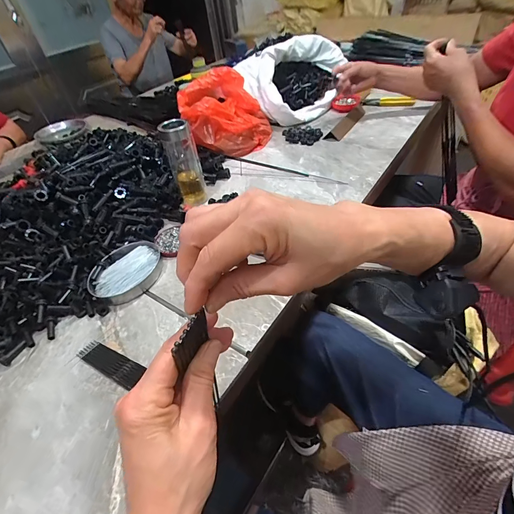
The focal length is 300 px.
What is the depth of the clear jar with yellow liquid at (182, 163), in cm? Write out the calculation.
Edge pixels: (170, 120), (200, 205)
Real size ~ 19.9 cm
Size in the image = sqrt((200 - 170)**2 + (205 - 120)**2) = 90 px
Distance = focal length * real size / size in the image = 300 * 19.9 / 90 = 66.3 cm
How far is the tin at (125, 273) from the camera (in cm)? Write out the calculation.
Edge pixels: (91, 295), (157, 246)
Real size ~ 14.8 cm
Size in the image = sqrt((157 - 91)**2 + (295 - 246)**2) = 82 px
Distance = focal length * real size / size in the image = 300 * 14.8 / 82 = 54.1 cm
